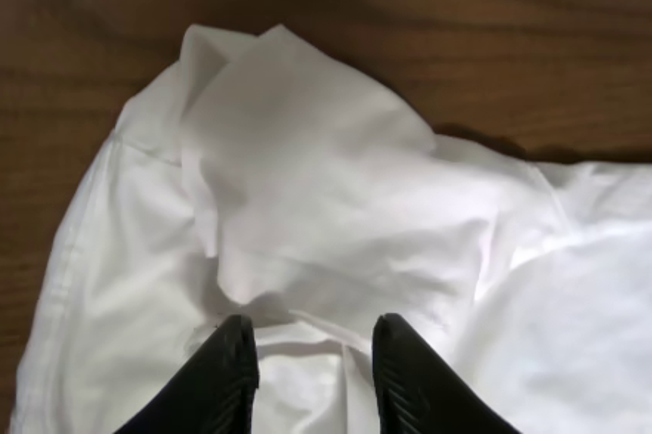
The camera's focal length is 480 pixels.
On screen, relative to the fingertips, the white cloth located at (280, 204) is higher.
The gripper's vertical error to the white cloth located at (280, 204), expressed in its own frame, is 3.8 cm down.
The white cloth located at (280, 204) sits 21.8 cm from the camera.
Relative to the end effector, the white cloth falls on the left.
